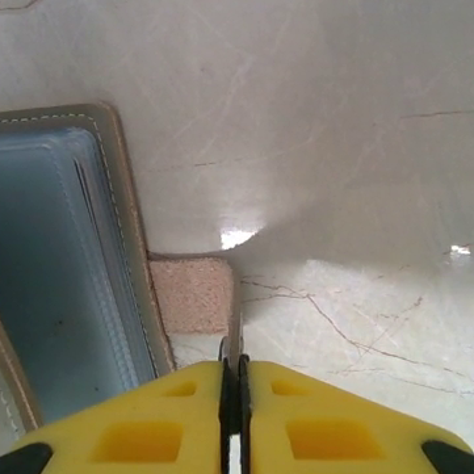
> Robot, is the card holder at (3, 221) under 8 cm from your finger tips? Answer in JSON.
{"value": true}
